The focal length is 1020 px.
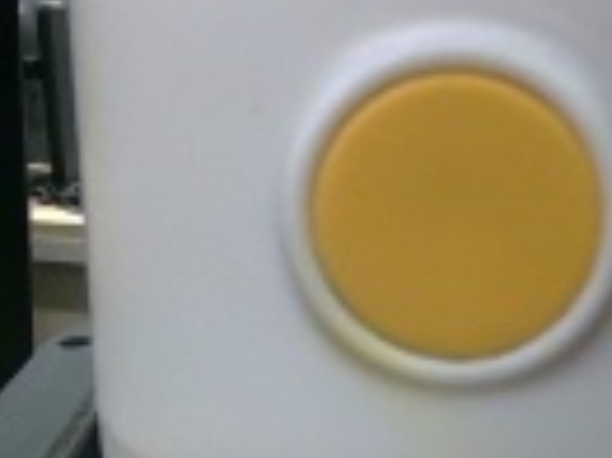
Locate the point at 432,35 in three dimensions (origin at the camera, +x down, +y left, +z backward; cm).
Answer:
(-0.9, -0.6, -5.0)

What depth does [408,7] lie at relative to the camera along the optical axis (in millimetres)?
50

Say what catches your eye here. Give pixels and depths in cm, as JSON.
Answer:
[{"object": "lid", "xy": [488, 338], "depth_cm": 5.2}, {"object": "round yellow button", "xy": [455, 217], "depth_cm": 5.2}]

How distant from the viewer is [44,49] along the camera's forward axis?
6.480ft

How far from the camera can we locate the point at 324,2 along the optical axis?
5.1 cm

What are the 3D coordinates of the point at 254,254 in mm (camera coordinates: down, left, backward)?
(1, 3, -56)

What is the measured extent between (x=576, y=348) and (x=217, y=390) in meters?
0.02

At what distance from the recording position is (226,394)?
5.9 cm

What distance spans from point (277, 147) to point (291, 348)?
0.036ft

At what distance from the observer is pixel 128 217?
0.06 m

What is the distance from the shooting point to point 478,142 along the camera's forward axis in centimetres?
5.1

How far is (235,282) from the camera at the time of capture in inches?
2.24

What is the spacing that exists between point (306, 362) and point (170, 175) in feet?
0.04

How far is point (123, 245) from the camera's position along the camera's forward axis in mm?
63
